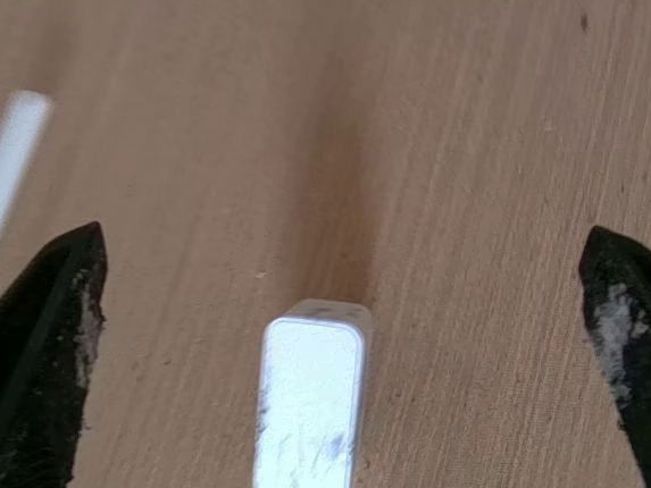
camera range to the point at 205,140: 0.293 m
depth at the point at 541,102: 0.283 m
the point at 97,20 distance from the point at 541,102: 0.185 m
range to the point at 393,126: 0.286 m
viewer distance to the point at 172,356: 0.271 m
